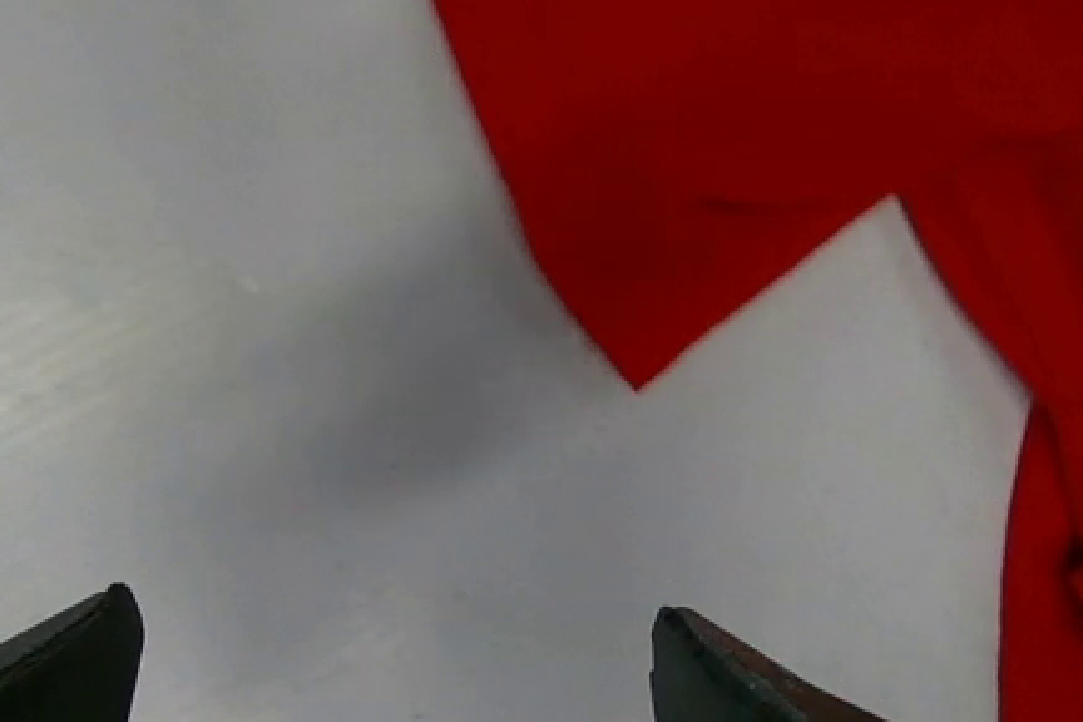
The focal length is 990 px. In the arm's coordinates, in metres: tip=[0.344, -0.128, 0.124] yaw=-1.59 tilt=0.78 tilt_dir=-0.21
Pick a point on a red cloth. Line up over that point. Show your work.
Red cloth: at (705, 81)
Spot straight below the gripper: (335, 526)
Error right in the picture ≈ 0.094 m
Error up in the picture ≈ 0.115 m
Picture right, in the arm's axes = (cos(yaw), sin(yaw)) = (cos(-1.59), sin(-1.59)) = (-0.019, -1.000)
Picture up, in the arm's axes = (-sin(yaw), cos(yaw)) = (1.000, -0.019)
Move = error right × picture right + error up × picture up = 0.094 × (-0.019, -1.000) + 0.115 × (1.000, -0.019) = (0.113, -0.096) m
New position = tip + move = (0.344, -0.128) + (0.113, -0.096) = (0.457, -0.224) m
Distance to move = √(0.113² + (-0.096)²) = 0.148 m
Lined up before moving (within 0.02 m)? 0.148 ≥ 0.02, so no
